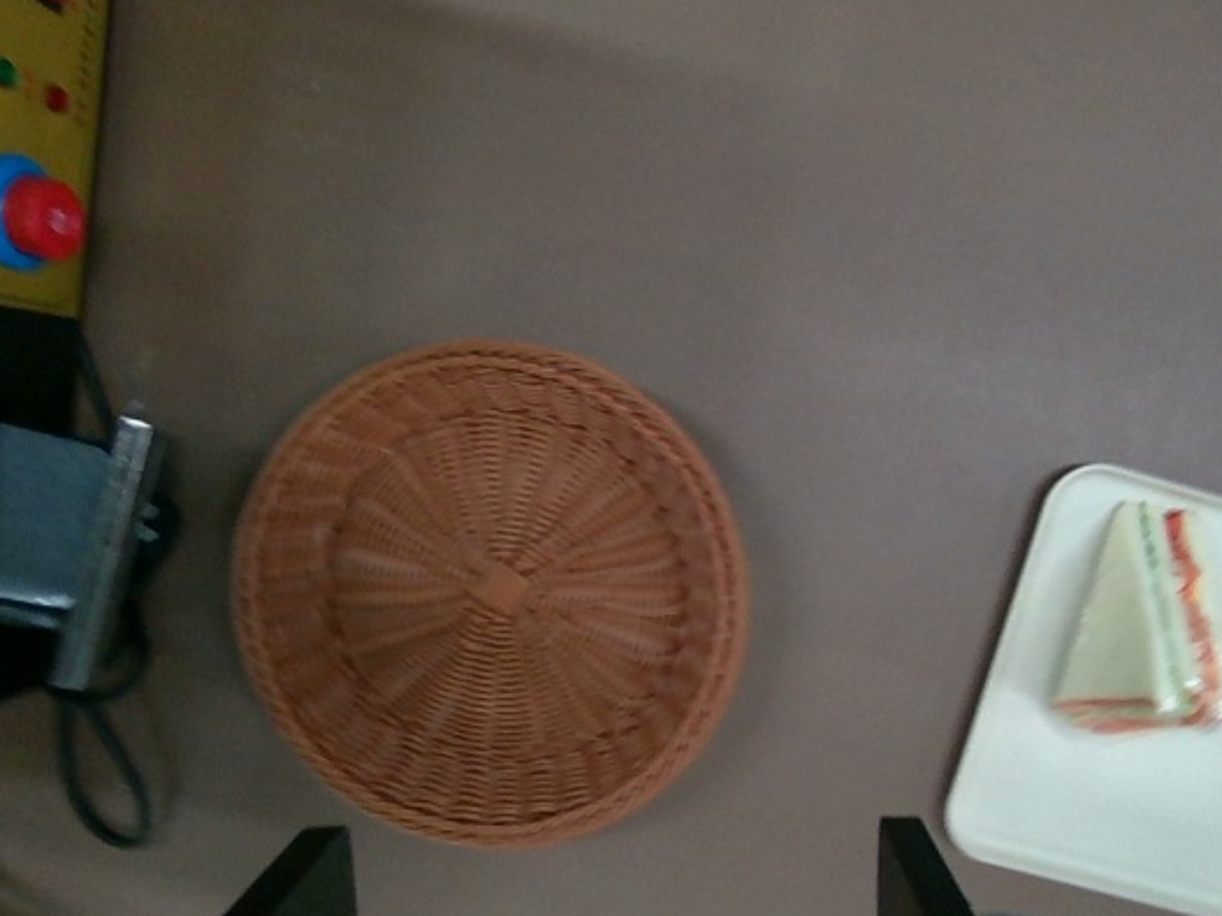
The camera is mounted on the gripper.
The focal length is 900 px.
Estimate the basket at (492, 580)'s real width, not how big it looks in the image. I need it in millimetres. 292 millimetres.
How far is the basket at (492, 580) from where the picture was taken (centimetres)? 55.6 centimetres.
